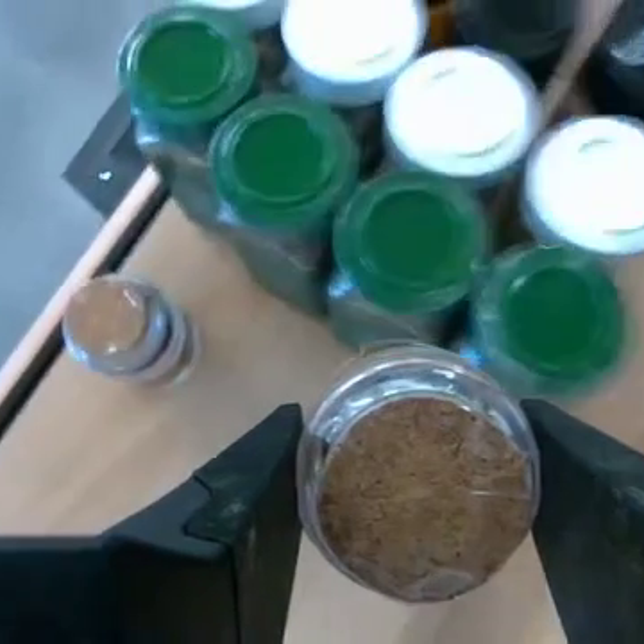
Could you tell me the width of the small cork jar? 5.4cm
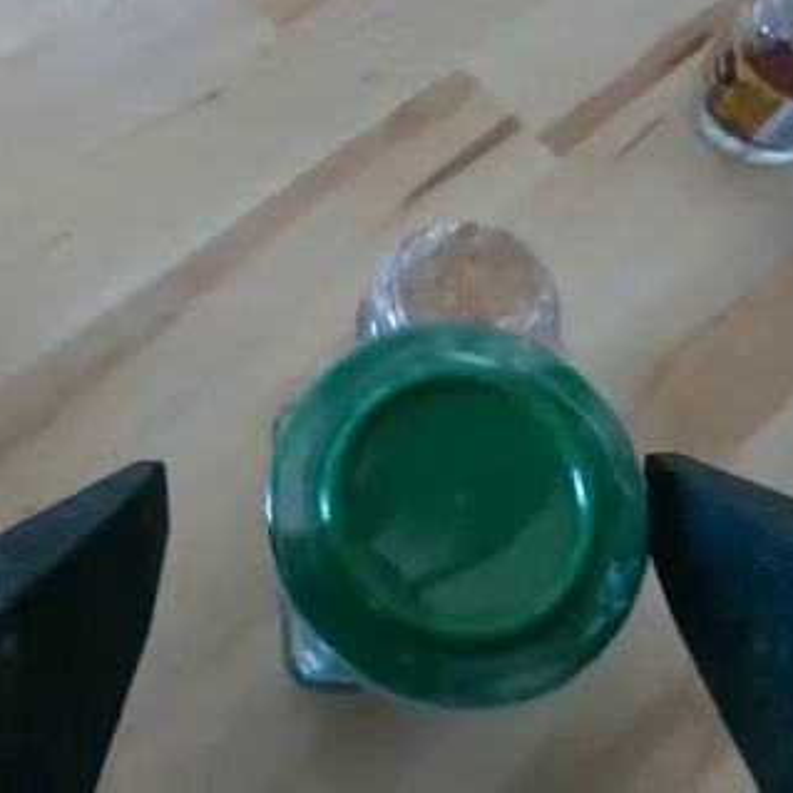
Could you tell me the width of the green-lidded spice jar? 4.4cm
